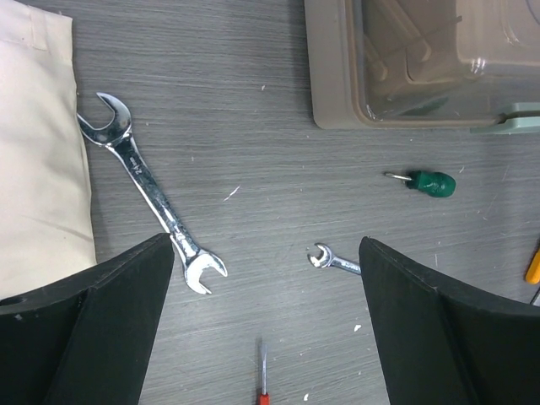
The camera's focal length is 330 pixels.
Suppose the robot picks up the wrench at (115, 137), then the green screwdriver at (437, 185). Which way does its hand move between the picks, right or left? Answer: right
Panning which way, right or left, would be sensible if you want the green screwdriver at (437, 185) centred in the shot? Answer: right
